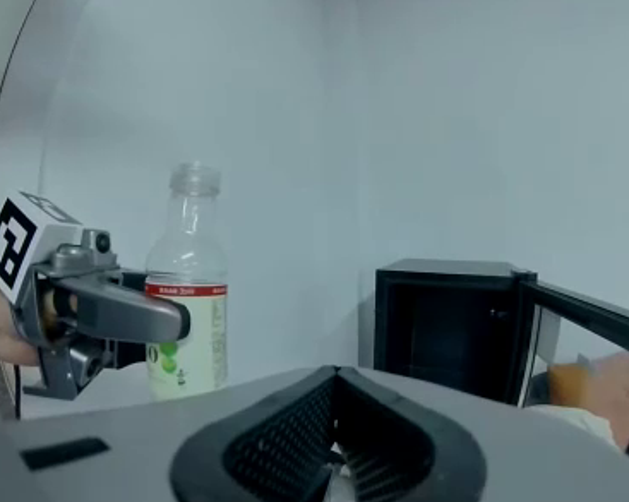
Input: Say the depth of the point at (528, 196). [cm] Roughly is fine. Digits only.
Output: 71
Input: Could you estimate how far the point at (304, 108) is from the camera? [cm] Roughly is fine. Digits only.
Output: 92
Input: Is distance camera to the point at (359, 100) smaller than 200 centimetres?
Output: yes
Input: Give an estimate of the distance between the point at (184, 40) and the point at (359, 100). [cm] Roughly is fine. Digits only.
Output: 70
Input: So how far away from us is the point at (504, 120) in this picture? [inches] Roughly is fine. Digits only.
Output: 28
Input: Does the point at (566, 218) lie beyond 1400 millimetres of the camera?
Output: no
